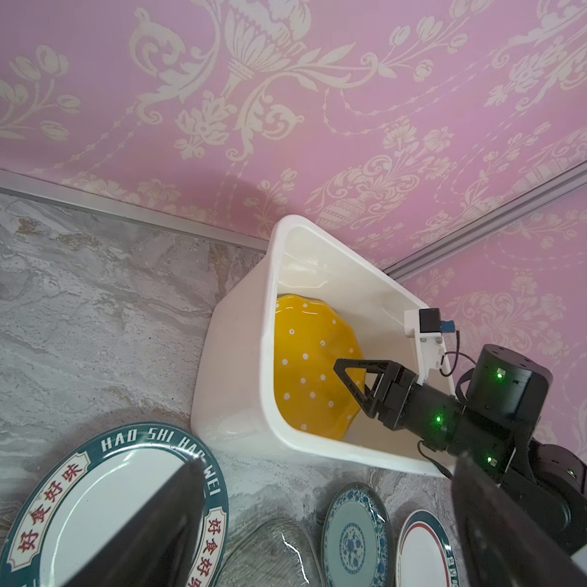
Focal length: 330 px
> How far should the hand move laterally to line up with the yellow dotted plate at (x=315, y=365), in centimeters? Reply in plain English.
Something like 1.9 cm to the left.
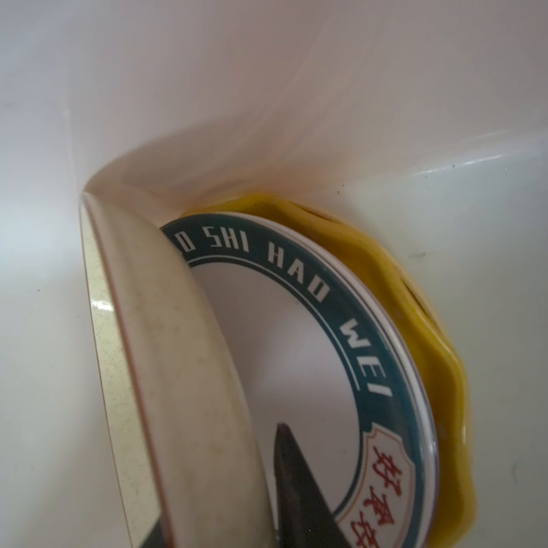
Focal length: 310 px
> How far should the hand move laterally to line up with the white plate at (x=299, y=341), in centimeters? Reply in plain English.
Something like 2.5 cm to the right.
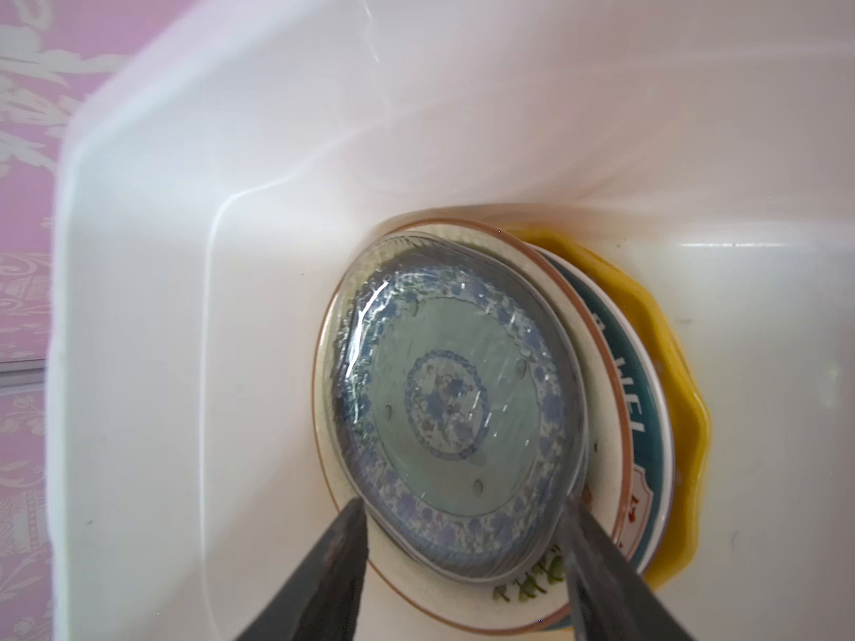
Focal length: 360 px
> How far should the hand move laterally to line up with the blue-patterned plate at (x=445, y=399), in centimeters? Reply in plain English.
Something like 0.8 cm to the left.
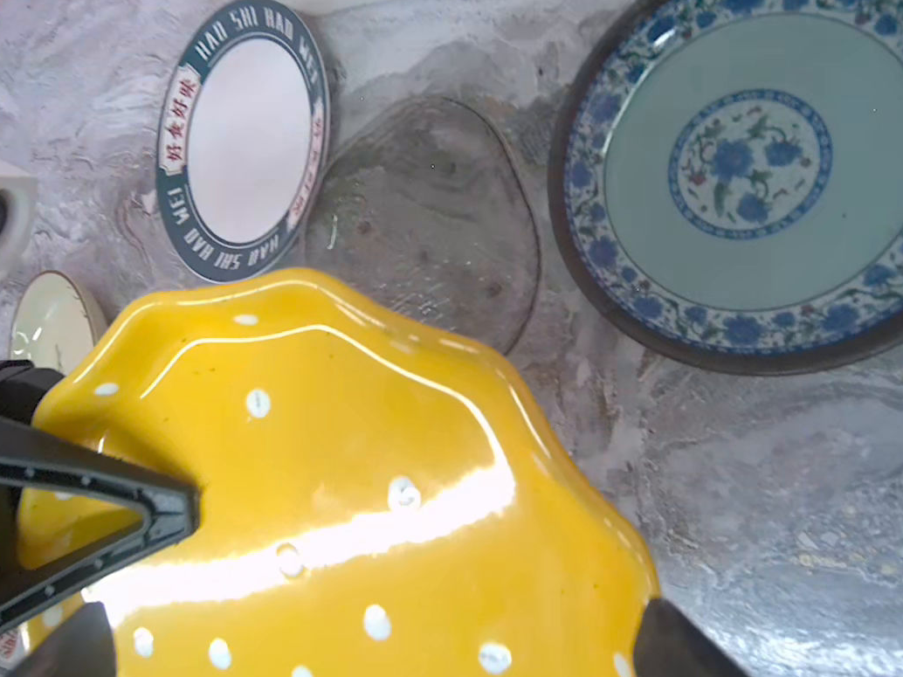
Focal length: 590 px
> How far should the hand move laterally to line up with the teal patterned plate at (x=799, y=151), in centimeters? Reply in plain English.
Something like 16.0 cm to the right.
